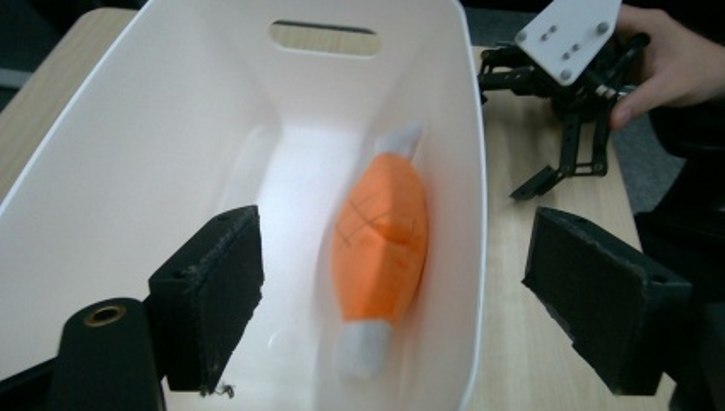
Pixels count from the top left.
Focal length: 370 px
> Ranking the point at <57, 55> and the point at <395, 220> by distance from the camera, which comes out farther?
point at <57, 55>
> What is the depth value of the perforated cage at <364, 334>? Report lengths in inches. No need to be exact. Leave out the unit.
no perforated cage in view
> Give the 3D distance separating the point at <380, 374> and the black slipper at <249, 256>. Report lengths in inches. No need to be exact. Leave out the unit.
black slipper not found
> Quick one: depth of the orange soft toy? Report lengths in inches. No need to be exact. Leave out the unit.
9
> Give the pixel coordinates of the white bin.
<129, 129>
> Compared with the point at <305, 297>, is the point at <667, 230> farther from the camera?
yep
